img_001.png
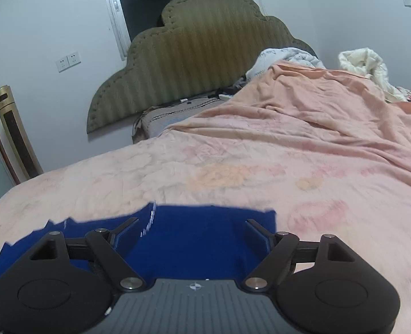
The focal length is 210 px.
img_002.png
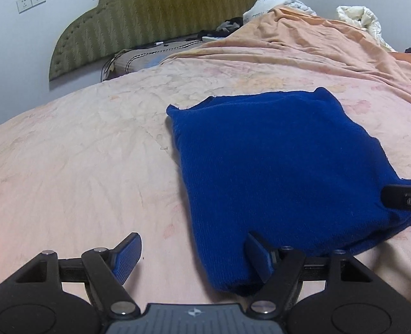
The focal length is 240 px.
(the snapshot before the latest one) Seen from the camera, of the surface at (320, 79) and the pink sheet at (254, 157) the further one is the surface at (320, 79).
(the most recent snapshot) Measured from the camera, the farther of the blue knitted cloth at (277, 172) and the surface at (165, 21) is the surface at (165, 21).
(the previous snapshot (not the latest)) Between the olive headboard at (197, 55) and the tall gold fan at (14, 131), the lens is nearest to the tall gold fan.
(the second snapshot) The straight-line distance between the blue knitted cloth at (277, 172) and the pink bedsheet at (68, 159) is 28.0 centimetres.
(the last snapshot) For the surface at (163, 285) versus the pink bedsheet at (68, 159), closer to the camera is the surface at (163, 285).
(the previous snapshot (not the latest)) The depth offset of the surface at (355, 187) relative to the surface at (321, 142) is -10.2 centimetres.
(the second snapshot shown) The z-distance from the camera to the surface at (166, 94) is 45.2 centimetres.
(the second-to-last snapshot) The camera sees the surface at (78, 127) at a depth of 125.4 centimetres.
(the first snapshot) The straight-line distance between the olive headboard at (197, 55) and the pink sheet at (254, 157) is 123.4 centimetres.
